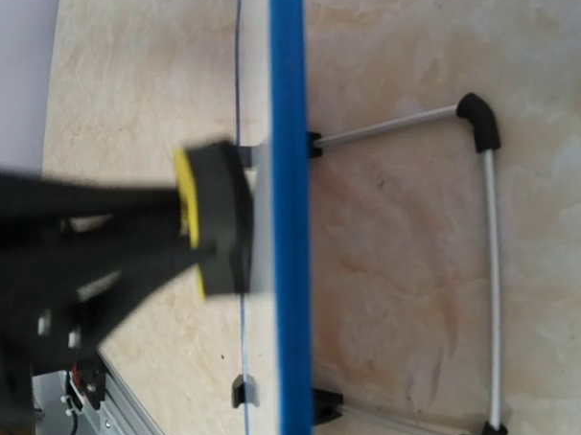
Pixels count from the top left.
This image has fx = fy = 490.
depth of the spot at (498,380): 0.20 metres.
the spot at (477,334) vs the spot at (65,50) farther: The spot at (65,50).
the spot at (60,315) depth from viewpoint: 0.16 metres.
further back: the spot at (332,98) or the spot at (534,331): The spot at (332,98).
direct distance the spot at (534,331)–the spot at (332,98): 0.15 metres.
